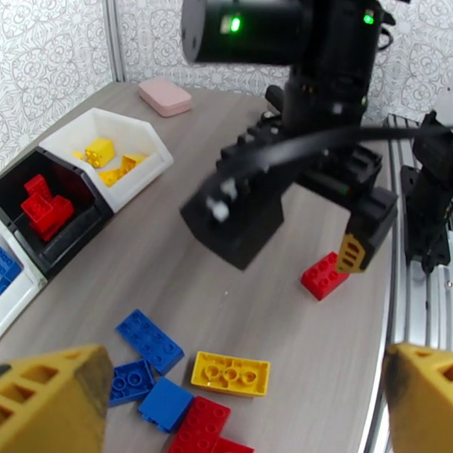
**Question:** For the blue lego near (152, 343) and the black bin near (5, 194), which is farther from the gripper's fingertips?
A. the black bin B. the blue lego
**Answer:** A

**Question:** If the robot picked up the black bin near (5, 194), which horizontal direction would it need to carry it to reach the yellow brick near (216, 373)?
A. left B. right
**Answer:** B

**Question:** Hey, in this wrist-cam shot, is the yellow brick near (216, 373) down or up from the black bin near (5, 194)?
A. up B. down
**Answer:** B

